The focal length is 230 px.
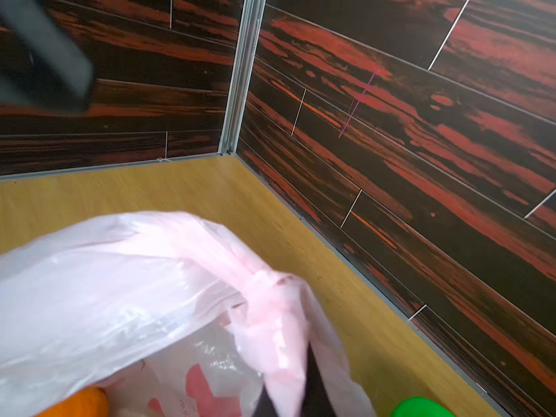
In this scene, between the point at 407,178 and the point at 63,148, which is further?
the point at 63,148

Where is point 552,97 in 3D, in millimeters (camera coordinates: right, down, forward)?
(343, -130, 270)

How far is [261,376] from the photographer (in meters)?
0.069

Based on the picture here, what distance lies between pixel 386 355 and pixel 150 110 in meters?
0.712

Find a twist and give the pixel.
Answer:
(263, 285)

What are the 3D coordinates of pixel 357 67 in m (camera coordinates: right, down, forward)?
(0.153, -0.254, 0.437)

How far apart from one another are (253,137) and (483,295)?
0.631 metres

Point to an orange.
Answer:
[82, 402]

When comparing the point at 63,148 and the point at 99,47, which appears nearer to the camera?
the point at 99,47

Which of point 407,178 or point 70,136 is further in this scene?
point 70,136

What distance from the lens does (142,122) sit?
597mm

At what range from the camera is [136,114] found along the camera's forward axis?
0.577 meters

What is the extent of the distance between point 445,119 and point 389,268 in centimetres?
28.6

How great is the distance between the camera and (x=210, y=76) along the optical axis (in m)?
0.633

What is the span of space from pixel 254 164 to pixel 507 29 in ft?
1.927

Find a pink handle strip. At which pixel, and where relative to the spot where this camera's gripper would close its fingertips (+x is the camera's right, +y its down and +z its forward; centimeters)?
(275,325), offset (-0.5, -1.8, -2.8)

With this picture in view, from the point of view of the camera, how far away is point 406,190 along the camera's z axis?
422mm

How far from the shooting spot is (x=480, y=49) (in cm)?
30.8

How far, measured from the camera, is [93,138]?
0.552 m

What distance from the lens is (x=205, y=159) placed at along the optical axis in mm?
677
